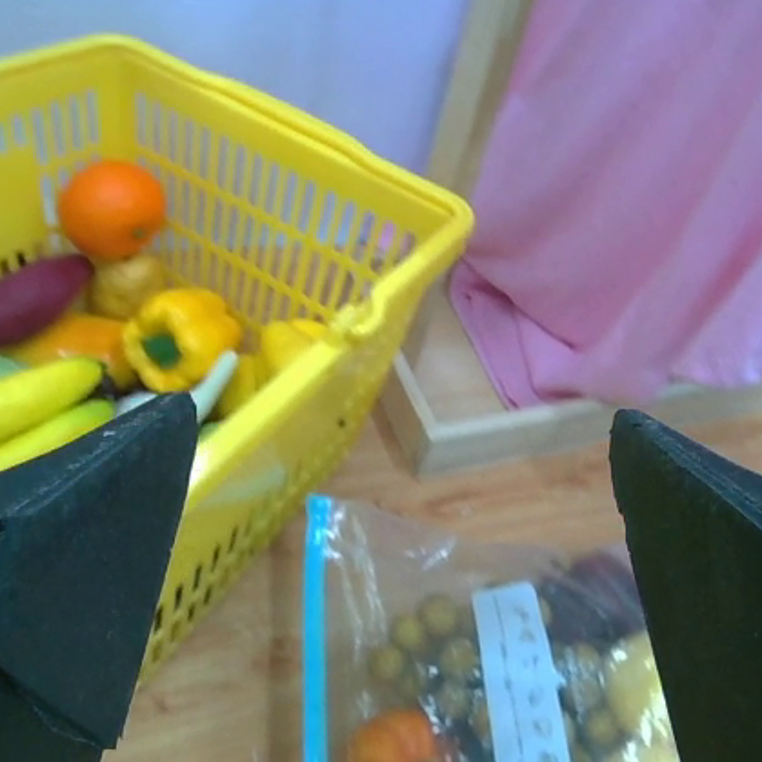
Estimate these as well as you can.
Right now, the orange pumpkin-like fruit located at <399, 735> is 30.8 centimeters from the gripper tips.
